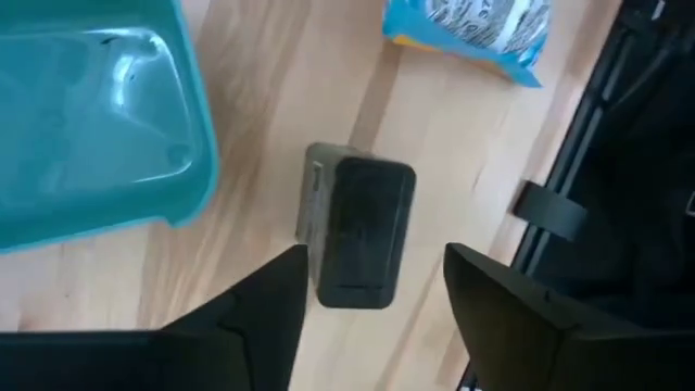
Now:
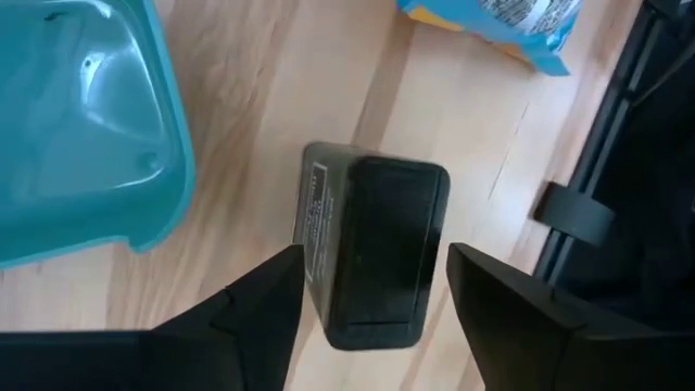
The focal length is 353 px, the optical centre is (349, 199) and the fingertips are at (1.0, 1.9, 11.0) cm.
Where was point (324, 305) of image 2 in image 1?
[316, 272]
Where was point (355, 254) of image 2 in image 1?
[339, 232]
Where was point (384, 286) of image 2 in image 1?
[363, 256]
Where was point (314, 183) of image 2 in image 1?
[313, 177]
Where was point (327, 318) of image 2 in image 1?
[318, 282]
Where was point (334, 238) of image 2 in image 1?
[324, 221]
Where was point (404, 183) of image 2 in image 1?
[378, 179]
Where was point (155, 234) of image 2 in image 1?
[189, 212]
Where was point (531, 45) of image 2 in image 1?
[504, 62]
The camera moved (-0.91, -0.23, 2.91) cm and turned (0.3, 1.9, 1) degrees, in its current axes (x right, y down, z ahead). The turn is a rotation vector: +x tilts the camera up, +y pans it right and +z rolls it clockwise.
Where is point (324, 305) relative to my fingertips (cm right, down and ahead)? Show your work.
Match in image 1: (316, 272)
Lens distortion: small
Without the rotation = (316, 272) rotated by (-0.3, -1.9, -1) degrees = (305, 275)
Disparity in y = 275 - 305 = -30 px
Pixels from centre = 275 - 199 = 76 px
Depth = (focal length * move down - pixels from centre * move ahead) / disparity = (353 * (-0.23) - 76 * 2.91) / (-30) = (-81.19 - 221.16) / (-30) = -302.35 / (-30) = 10.1 cm
Right of the camera = (x - centre x) * depth / focal length = (324 - 349) * 10.1 / 353 = -0.7 cm
Down from the camera = (y - centre y) * depth / focal length = (305 - 199) * 10.1 / 353 = 3.0 cm
Offset = (right, down, depth) - fingertips = (-0.7, 3.0, 10.1) - (1.0, 1.9, 11.0) = (-1.7, 1.1, -0.9) cm
Is that point where the fingertips would close? yes
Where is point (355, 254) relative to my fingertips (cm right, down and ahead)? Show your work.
Match in image 1: (339, 232)
Lens distortion: small
Without the rotation = (339, 232) rotated by (-0.3, -1.9, -1) degrees = (328, 234)
Disparity in x = 328 - 355 = -27 px
Pixels from centre = 328 - 349 = -21 px
Depth = (focal length * move right - pixels from centre * move ahead) / disparity = (353 * (-0.91) - (-21) * 2.91) / (-27) = (-321.23 - (-61.11)) / (-27) = -260.12 / (-27) = 9.6 cm
Right of the camera = (x - centre x) * depth / focal length = (355 - 349) * 9.6 / 353 = 0.2 cm
Down from the camera = (y - centre y) * depth / focal length = (254 - 199) * 9.6 / 353 = 1.5 cm
Offset = (right, down, depth) - fingertips = (0.2, 1.5, 9.6) - (1.0, 1.9, 11.0) = (-0.8, -0.4, -1.4) cm
Is that point where the fingertips would close? yes
